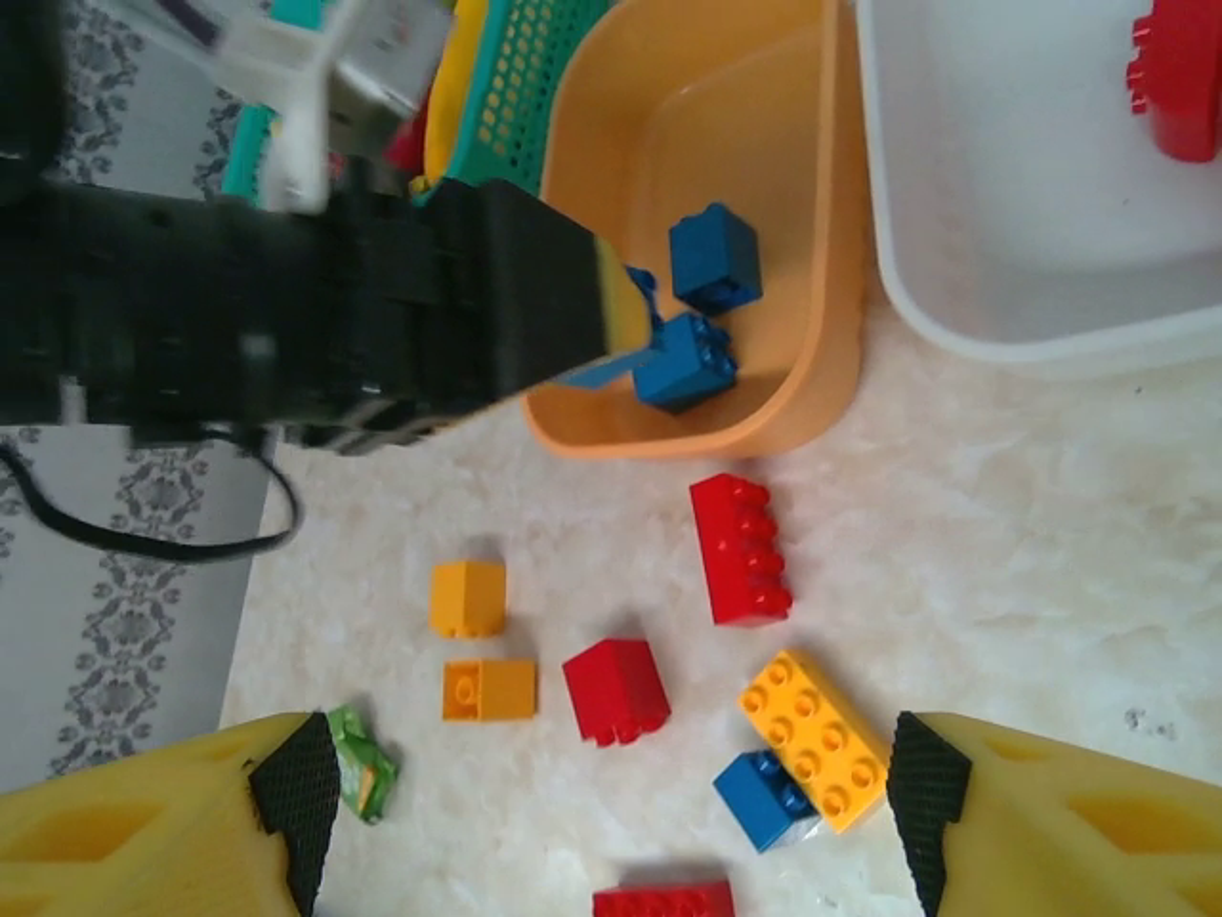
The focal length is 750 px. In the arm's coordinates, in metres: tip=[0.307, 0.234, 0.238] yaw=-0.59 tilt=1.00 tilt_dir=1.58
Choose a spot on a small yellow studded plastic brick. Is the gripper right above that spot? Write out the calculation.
Small yellow studded plastic brick: pixel (482, 688)
Spot straight below the gripper: (1051, 720)
Error right in the picture ≈ -0.250 m
Error up in the picture ≈ 0.016 m
Picture right, in the arm's axes = (cos(yaw), sin(yaw)) = (cos(-0.59), sin(-0.59)) = (0.831, -0.556)
Picture up, in the arm's axes = (-sin(yaw), cos(yaw)) = (0.556, 0.831)
Move = error right * picture right + error up * picture up = -0.250 * (0.831, -0.556) + 0.016 * (0.556, 0.831) = (-0.199, 0.152) m
New position = tip + move = (0.307, 0.234) + (-0.199, 0.152) = (0.108, 0.386) m
Distance to move = sqrt((-0.199)^2 + 0.152^2) = 0.250 m
Lined up (within 0.02 m)? 0.250 >= 0.02, so no
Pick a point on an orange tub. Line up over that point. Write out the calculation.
Orange tub: pixel (694, 104)
Spot straight below the gripper: (1051, 720)
Error right in the picture ≈ -0.121 m
Error up in the picture ≈ 0.330 m
Picture right, in the arm's axes = (cos(yaw), sin(yaw)) = (cos(-0.59), sin(-0.59)) = (0.831, -0.556)
Picture up, in the arm's axes = (-sin(yaw), cos(yaw)) = (0.556, 0.831)
Move = error right * picture right + error up * picture up = -0.121 * (0.831, -0.556) + 0.330 * (0.556, 0.831) = (0.083, 0.342) m
New position = tip + move = (0.307, 0.234) + (0.083, 0.342) = (0.390, 0.576) m
Distance to move = sqrt(0.083^2 + 0.342^2) = 0.352 m
Already lined up (within 0.02 m)? 0.352 >= 0.02, so no
